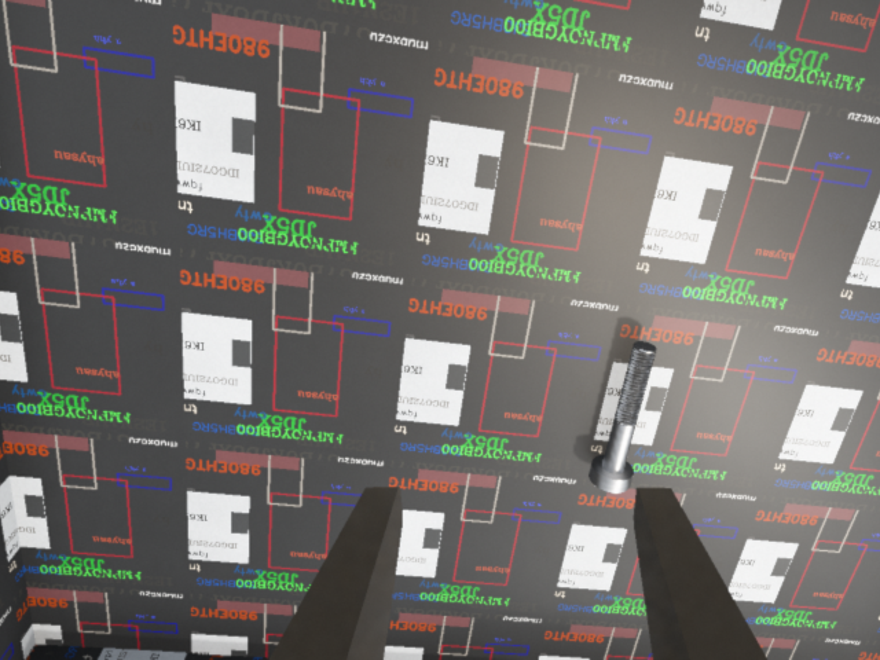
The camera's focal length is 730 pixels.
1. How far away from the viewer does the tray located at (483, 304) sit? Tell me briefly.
About 7.0 inches.
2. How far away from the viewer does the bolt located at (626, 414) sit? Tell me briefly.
About 7.2 inches.
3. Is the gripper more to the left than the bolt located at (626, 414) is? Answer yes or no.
yes
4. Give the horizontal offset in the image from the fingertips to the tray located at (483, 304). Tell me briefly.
Best guess: 0.3 inches to the left.
